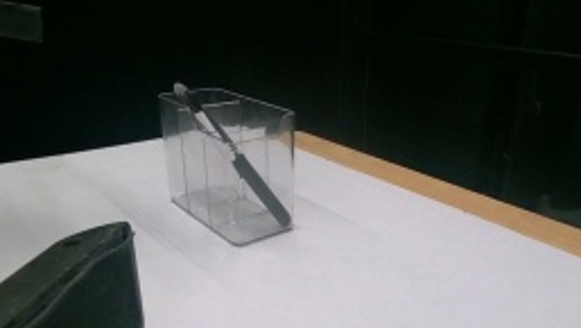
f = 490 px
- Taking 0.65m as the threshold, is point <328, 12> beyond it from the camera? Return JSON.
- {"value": true}
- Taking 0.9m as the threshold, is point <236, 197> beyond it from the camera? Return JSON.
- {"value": false}
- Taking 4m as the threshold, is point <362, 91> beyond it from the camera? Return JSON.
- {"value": false}
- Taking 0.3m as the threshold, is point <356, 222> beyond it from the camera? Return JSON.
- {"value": true}
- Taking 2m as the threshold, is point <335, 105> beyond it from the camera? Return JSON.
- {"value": false}
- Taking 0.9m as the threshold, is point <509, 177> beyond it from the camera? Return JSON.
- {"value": true}
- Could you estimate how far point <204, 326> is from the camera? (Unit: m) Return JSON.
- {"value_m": 0.30}
